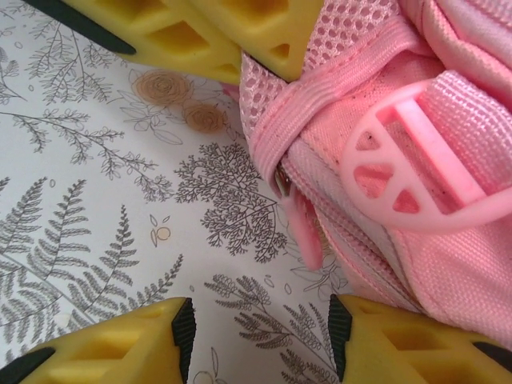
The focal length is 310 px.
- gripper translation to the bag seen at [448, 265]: right 3.9 cm; up 2.9 cm; back 1.6 cm
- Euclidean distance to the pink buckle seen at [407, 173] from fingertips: 5.7 cm
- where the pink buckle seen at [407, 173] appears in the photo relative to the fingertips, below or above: above
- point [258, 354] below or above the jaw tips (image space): below
